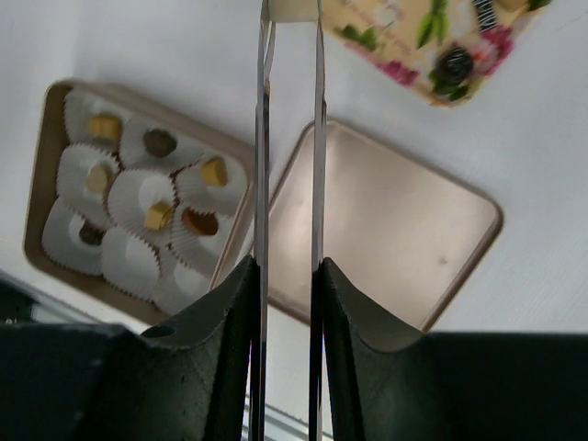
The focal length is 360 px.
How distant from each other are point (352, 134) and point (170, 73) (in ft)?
0.56

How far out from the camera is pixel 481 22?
0.26 m

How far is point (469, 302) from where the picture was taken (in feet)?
1.07

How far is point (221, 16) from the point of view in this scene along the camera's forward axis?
29.6cm

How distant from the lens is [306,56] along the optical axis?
29.3 centimetres

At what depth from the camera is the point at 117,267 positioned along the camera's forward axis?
0.36 m

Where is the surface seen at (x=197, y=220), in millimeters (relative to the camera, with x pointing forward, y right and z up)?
(329, -89, 0)

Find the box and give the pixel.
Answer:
(41, 184)

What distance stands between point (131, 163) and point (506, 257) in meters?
0.34

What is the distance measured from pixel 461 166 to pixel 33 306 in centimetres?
49.5

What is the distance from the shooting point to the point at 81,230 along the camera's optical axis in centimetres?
36.5

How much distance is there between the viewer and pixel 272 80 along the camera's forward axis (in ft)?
0.99

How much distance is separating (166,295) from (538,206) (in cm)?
34.5

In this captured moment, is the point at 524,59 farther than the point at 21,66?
No

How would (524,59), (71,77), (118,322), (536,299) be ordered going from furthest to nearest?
(118,322)
(71,77)
(536,299)
(524,59)

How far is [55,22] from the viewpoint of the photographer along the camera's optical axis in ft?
1.06

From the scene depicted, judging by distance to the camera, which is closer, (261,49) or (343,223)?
(261,49)

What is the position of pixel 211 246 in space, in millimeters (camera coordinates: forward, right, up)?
(351, -81, -26)
